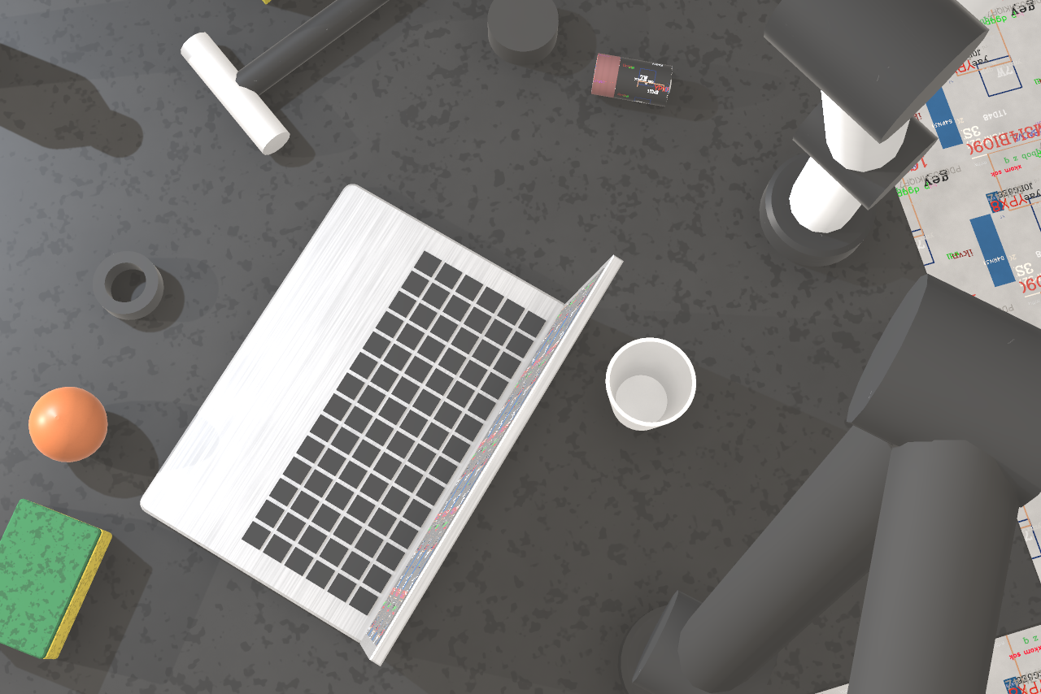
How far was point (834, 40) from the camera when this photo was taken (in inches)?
24.47

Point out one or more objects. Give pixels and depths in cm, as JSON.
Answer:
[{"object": "ball", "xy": [67, 424], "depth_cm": 105.9}, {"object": "battery", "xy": [632, 80], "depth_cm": 115.1}]

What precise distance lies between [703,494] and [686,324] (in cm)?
13.5

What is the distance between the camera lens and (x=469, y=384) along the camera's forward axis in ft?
3.655

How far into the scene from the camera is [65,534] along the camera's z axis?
1060 millimetres

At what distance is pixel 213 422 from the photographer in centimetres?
110.5

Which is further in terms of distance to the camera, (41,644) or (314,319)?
(314,319)

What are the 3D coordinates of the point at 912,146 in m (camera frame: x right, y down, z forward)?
(0.260, -0.133, 0.960)

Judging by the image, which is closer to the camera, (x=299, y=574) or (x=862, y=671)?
(x=862, y=671)

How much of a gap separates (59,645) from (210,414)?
202 millimetres

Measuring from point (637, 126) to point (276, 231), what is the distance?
30.4cm

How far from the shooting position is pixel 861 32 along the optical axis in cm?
61.5

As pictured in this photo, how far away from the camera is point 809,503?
66.4 cm

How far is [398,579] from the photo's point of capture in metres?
1.080

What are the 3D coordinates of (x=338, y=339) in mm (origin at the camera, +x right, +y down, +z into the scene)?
(-141, -6, 1121)

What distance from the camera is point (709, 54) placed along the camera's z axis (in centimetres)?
119.1

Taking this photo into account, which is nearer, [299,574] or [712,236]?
[299,574]

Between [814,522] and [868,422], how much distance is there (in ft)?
0.401
